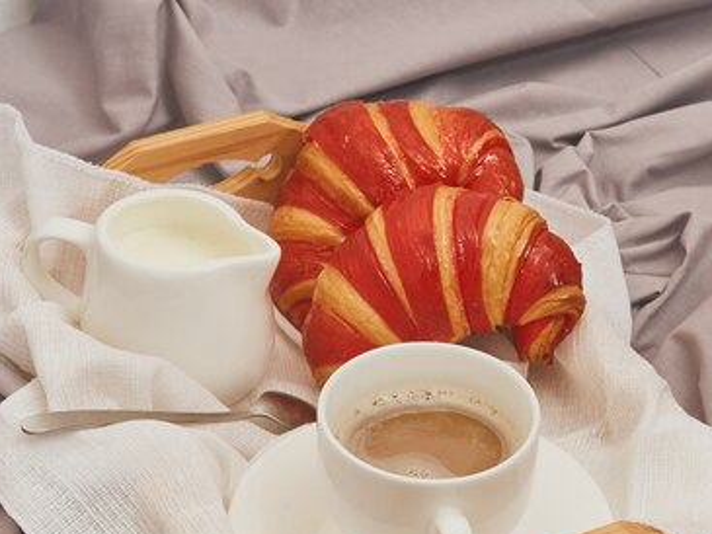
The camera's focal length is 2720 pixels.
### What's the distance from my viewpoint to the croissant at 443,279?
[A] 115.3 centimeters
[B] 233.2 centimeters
[A]

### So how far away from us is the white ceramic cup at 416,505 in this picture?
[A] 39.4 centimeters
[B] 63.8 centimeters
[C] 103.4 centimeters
[C]

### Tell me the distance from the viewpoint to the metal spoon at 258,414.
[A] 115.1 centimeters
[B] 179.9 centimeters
[A]

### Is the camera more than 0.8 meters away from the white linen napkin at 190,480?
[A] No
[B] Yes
[B]

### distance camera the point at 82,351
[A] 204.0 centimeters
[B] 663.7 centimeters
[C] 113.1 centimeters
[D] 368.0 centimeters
[C]

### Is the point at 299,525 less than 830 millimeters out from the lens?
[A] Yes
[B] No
[B]

